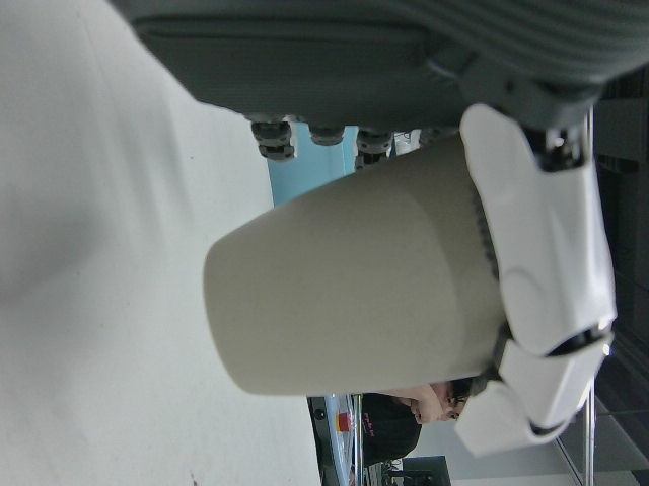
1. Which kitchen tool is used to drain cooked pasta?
A colander
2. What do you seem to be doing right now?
I seem to be holding a cup in my robotic hand above a white surface.
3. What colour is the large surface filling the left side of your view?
It is white.
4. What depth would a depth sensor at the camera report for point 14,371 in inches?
About 6.1 inches
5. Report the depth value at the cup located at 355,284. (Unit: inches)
About 4.3 inches
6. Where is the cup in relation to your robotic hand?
In the hand's grasp
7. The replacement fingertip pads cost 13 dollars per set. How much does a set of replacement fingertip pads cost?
13 dollars
